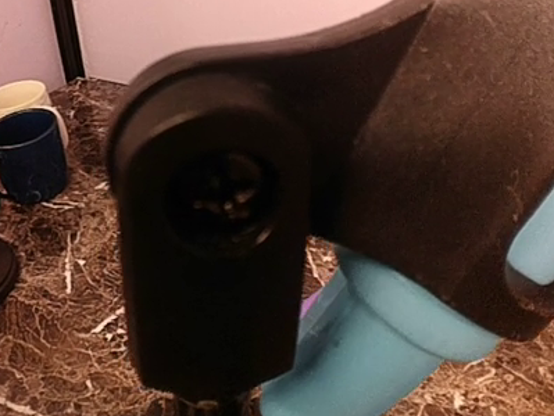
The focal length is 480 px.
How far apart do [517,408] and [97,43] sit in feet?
2.68

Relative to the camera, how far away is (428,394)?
34.0 cm

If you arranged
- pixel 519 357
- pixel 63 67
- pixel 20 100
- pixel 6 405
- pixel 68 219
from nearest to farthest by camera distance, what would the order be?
pixel 6 405 < pixel 519 357 < pixel 68 219 < pixel 20 100 < pixel 63 67

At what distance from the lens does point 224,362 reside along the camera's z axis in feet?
0.20

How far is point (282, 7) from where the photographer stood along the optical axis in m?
0.59

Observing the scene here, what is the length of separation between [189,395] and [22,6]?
0.83 meters

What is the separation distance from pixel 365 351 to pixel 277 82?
4.0cm

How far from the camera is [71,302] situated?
39.4 cm

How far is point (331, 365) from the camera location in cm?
7.0

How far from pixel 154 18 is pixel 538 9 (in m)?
0.73

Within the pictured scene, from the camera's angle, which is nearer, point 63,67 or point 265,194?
point 265,194

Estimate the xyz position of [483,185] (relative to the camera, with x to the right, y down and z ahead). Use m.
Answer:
(0.024, -0.002, 0.052)

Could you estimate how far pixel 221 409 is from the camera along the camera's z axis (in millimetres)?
81

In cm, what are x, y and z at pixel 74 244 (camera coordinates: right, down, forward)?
(-20.5, 3.9, 45.3)

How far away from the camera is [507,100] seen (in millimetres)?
49

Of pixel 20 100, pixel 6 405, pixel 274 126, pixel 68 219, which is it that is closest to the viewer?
pixel 274 126

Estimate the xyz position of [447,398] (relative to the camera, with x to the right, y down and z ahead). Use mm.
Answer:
(136, 147, 337)

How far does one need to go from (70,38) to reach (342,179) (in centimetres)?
87.3

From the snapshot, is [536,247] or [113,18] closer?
[536,247]

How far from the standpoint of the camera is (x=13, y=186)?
0.48 m

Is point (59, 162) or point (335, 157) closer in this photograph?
point (335, 157)

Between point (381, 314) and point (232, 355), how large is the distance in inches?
0.81

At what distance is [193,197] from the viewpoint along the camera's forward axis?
52 millimetres
